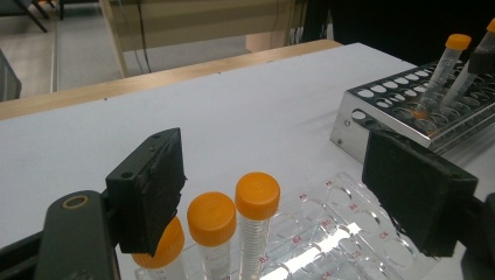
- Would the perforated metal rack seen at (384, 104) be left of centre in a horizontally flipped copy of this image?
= yes
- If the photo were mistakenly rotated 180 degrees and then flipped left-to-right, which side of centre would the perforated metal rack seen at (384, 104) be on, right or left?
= right
